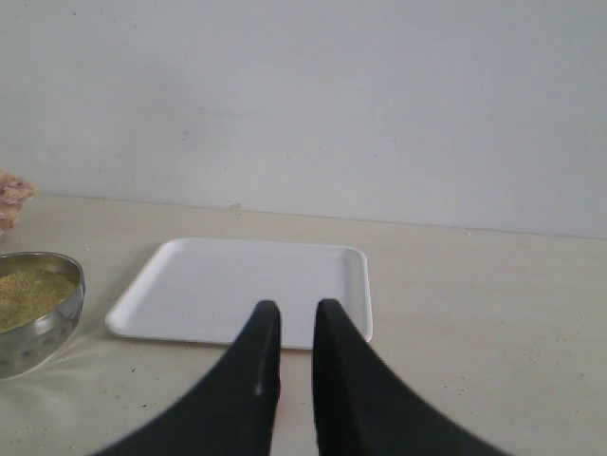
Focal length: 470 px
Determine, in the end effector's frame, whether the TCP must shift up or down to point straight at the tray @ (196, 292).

It's down in the gripper's frame.

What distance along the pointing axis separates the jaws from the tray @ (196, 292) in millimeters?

Roughly 353 mm ahead of the tips.

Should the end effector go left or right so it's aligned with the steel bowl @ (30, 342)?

Pretty sure it's left.

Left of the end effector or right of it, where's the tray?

Left, that's it.

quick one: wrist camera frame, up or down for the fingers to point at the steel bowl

Camera frame says down.

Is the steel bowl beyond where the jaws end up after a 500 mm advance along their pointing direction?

Nope

